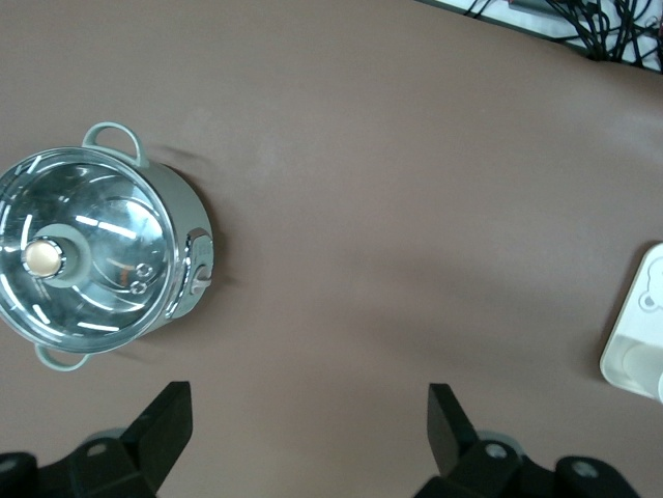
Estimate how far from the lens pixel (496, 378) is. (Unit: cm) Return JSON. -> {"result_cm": 60.1}
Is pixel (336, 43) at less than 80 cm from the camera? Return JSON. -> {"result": true}
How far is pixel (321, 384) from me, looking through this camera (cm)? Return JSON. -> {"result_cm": 61.1}
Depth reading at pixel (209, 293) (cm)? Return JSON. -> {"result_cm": 60.5}
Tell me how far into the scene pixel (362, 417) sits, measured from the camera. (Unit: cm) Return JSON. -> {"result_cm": 61.4}
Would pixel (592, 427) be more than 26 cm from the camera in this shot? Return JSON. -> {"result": true}
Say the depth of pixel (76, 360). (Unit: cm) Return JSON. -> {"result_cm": 62.3}
